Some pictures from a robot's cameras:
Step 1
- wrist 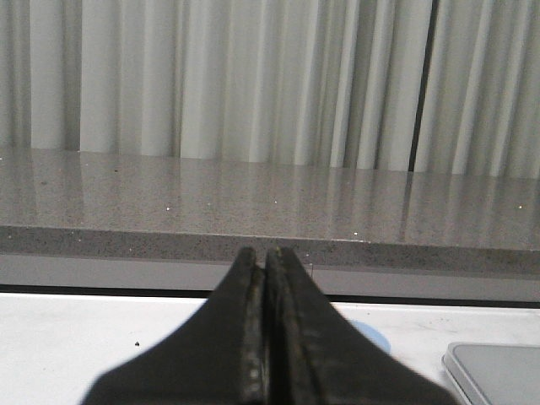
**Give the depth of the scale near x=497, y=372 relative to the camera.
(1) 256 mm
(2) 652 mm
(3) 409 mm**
3

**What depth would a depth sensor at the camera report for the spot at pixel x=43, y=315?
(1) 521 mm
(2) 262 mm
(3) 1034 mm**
1

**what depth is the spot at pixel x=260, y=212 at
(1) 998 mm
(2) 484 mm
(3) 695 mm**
3

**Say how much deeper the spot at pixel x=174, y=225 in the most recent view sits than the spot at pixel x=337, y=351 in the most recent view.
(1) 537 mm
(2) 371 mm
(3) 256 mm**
1

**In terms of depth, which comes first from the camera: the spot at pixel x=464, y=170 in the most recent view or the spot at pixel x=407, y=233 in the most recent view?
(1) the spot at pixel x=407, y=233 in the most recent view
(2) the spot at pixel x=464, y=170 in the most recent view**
1

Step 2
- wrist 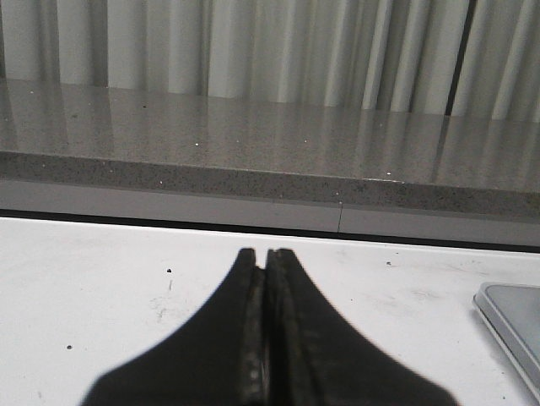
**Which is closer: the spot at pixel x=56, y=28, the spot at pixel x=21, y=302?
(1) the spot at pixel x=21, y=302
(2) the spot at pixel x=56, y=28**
1

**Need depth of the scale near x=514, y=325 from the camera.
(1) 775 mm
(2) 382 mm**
2

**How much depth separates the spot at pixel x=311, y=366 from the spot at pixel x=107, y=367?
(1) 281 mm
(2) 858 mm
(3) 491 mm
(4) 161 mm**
1

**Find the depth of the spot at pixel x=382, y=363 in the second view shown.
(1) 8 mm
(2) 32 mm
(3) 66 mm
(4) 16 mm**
3

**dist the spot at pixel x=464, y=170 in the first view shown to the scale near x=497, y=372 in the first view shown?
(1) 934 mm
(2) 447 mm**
1

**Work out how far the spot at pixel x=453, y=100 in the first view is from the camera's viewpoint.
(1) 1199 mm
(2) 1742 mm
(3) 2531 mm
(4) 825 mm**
1

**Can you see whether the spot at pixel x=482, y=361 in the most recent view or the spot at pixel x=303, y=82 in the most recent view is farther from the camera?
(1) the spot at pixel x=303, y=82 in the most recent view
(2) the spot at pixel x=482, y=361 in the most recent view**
1

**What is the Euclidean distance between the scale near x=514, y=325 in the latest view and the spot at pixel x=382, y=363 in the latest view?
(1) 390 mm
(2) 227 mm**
1

